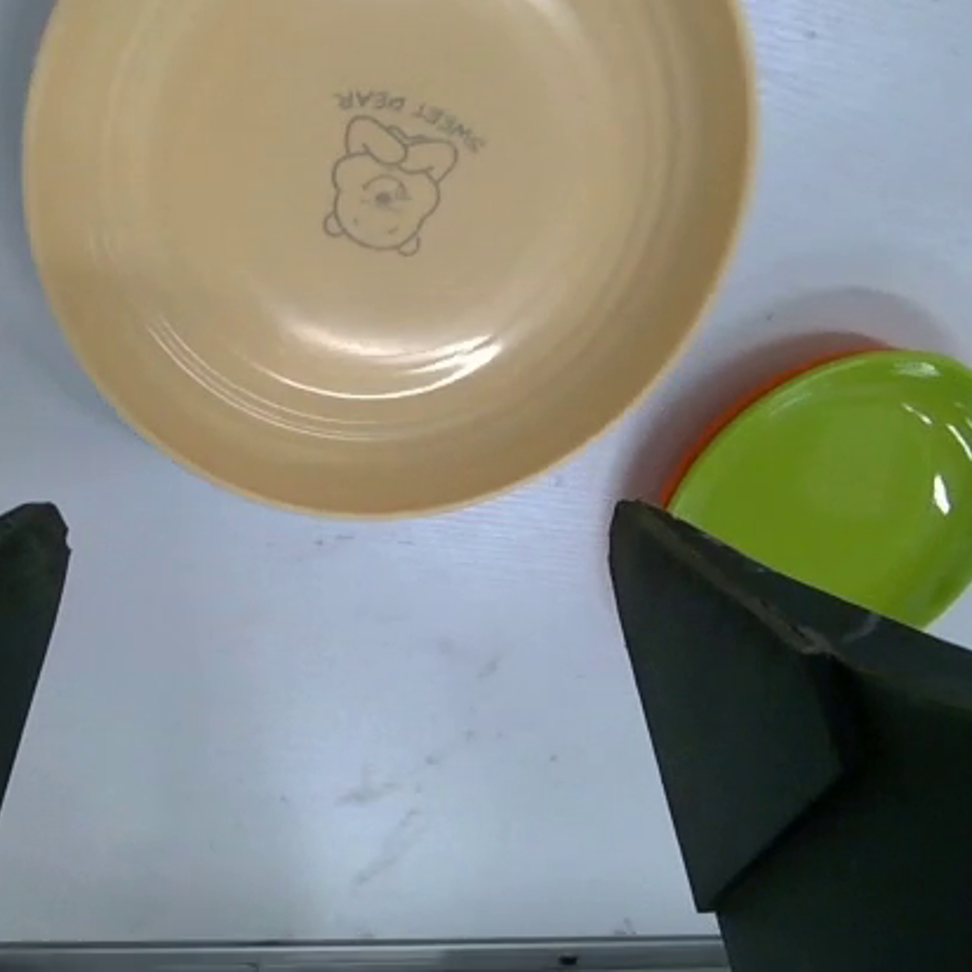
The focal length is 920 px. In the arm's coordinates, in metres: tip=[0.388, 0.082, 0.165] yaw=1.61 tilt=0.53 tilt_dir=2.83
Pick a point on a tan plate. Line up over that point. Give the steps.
Tan plate: at (387, 175)
Going straight down, the gripper lands at: (256, 305)
Error right in the image ≈ 0.039 m
Error up in the image ≈ 0.035 m
Image right, in the arm's axes = (cos(yaw), sin(yaw)) = (cos(1.61), sin(1.61)) = (-0.039, 0.999)
Image up, in the arm's axes = (-sin(yaw), cos(yaw)) = (-0.999, -0.039)
Move = error right · image right + error up · image up = 0.039 · (-0.039, 0.999) + 0.035 · (-0.999, -0.039) = (-0.036, 0.038) m
New position = tip + move = (0.388, 0.082) + (-0.036, 0.038) = (0.352, 0.120) m
Distance to move = √((-0.036)² + 0.038²) = 0.052 m
Already lined up (within 0.02 m)? 0.052 ≥ 0.02, so no
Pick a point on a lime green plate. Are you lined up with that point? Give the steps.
Lime green plate: at (850, 478)
Going straight down, the gripper lands at: (256, 305)
Error right in the image ≈ 0.225 m
Error up in the image ≈ -0.085 m
Image right, in the arm's axes = (cos(yaw), sin(yaw)) = (cos(1.61), sin(1.61)) = (-0.039, 0.999)
Image up, in the arm's axes = (-sin(yaw), cos(yaw)) = (-0.999, -0.039)
Move = error right · image right + error up · image up = 0.225 · (-0.039, 0.999) + (-0.085) · (-0.999, -0.039) = (0.076, 0.228) m
New position = tip + move = (0.388, 0.082) + (0.076, 0.228) = (0.464, 0.310) m
Distance to move = √(0.076² + 0.228²) = 0.240 m
Lined up (within 0.02 m)? 0.240 ≥ 0.02, so no
